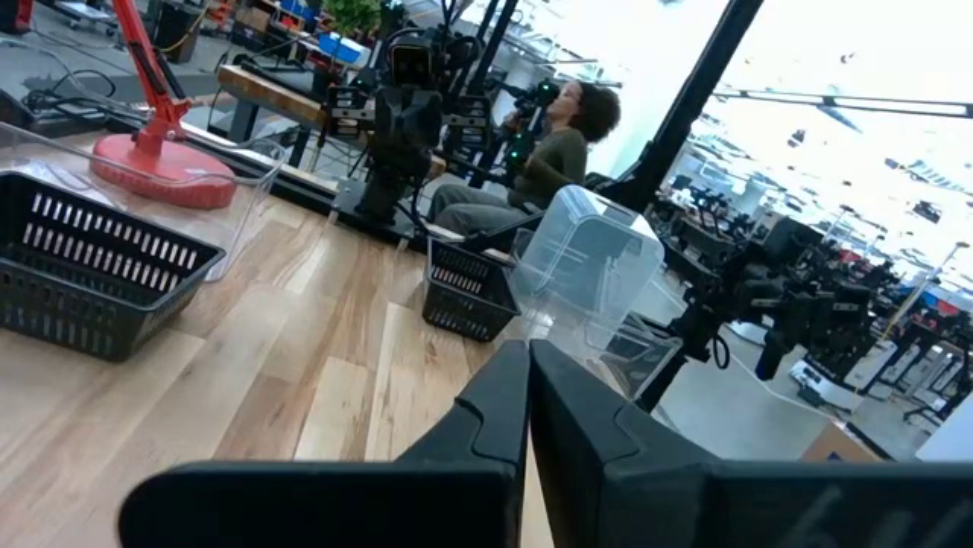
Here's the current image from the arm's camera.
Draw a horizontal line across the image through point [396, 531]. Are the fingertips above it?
Yes.

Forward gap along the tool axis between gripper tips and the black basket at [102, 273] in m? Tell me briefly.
Looks like 0.268 meters.

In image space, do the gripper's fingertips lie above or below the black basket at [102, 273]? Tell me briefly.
In the shot, the gripper's fingertips are below the black basket at [102, 273].

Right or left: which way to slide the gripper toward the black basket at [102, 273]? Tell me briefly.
Going by the photo, left.

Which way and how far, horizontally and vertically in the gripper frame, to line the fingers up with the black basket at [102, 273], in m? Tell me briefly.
Go 0.319 meters left and 0.073 meters down.

